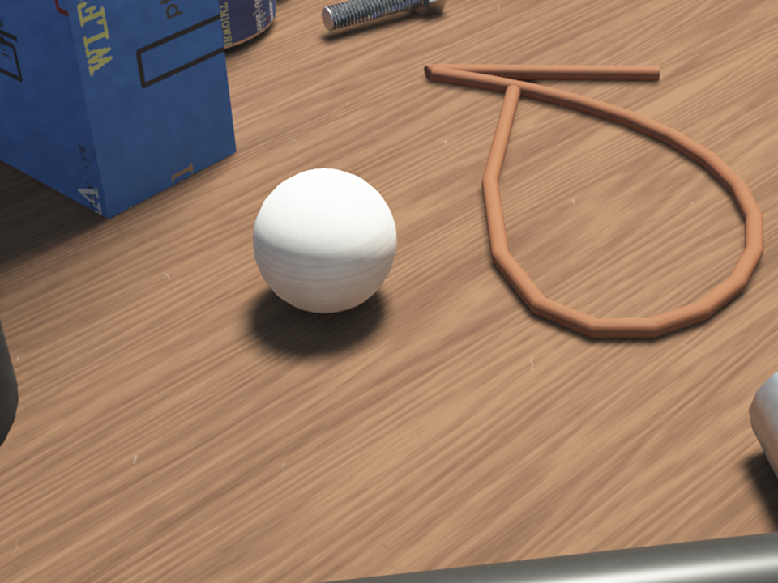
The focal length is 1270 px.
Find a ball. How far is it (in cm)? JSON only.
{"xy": [324, 240], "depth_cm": 33.1}
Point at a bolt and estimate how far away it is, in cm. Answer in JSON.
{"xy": [374, 10], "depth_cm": 50.7}
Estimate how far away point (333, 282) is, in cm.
33.6
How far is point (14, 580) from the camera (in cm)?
28.1
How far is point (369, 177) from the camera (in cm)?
41.7
